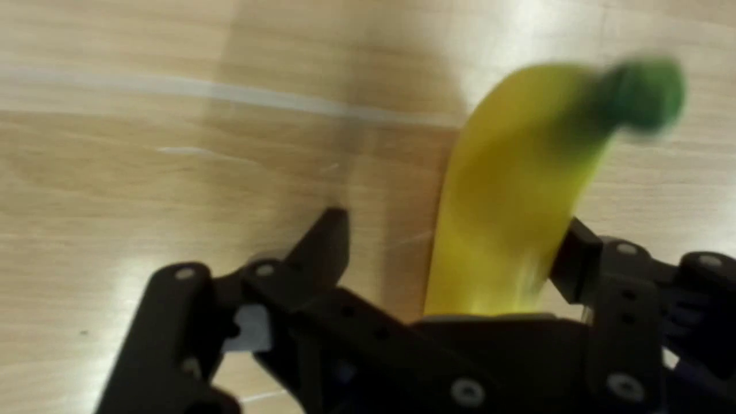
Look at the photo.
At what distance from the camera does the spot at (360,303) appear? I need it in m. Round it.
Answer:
Its depth is about 0.09 m.
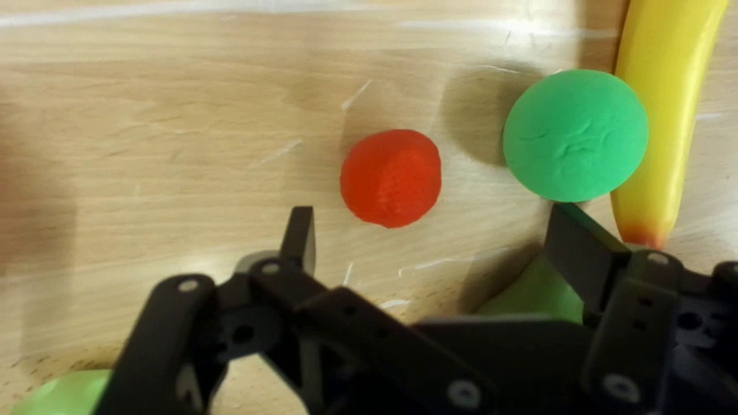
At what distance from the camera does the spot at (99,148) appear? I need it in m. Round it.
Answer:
Its depth is about 0.17 m.
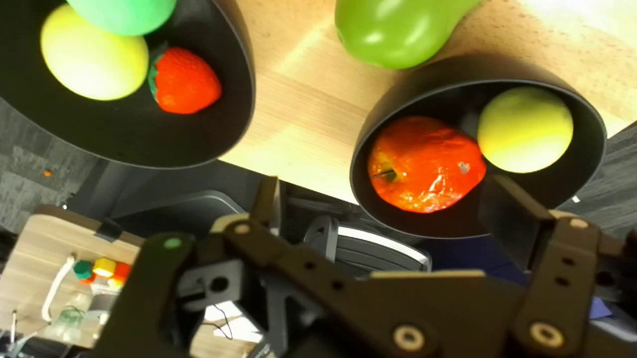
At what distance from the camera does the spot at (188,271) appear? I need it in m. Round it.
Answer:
Its depth is about 0.10 m.
